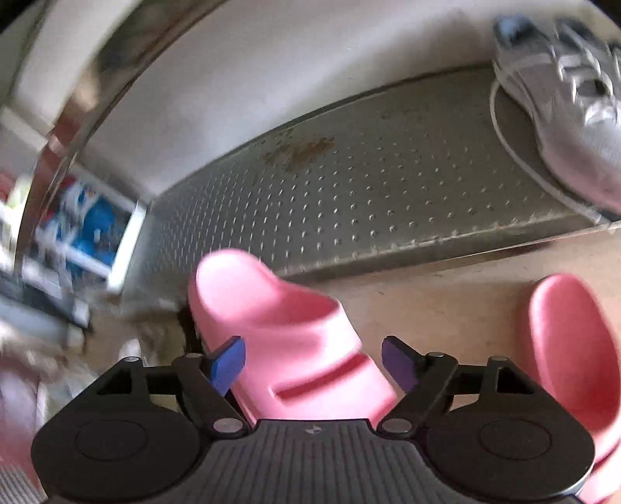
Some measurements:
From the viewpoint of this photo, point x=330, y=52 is 313 millimetres away.
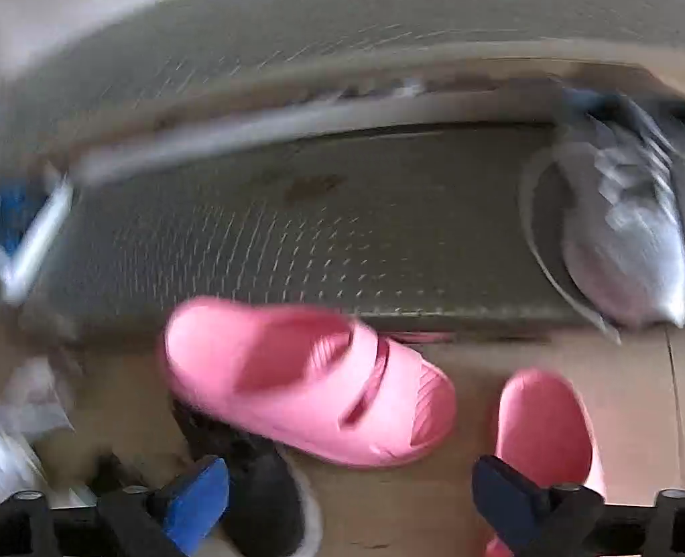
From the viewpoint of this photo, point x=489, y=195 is 483 millimetres away.
